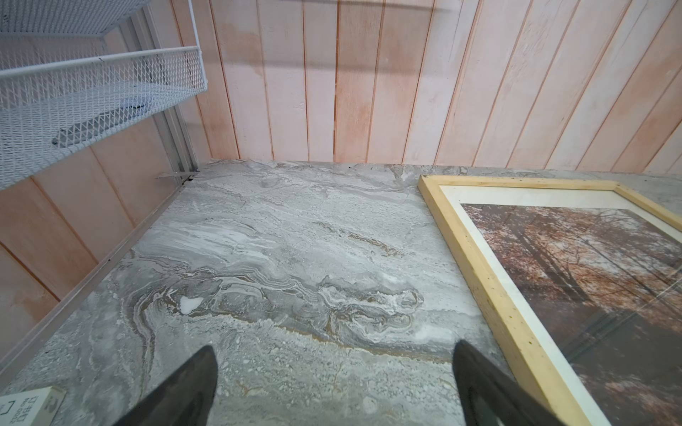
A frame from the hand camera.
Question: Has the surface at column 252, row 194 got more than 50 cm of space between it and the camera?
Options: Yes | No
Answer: No

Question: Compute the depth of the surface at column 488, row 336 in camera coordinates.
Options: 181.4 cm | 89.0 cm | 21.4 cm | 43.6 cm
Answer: 21.4 cm

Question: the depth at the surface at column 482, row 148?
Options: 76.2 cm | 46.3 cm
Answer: 46.3 cm

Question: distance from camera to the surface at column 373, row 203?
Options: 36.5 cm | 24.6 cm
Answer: 36.5 cm

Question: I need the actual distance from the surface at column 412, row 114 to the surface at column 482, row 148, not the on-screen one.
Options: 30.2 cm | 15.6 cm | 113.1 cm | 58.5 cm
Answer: 15.6 cm

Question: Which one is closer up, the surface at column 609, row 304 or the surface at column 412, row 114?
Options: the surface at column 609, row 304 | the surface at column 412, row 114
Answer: the surface at column 609, row 304

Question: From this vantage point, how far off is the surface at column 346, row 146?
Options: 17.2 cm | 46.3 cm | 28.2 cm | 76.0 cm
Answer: 46.3 cm

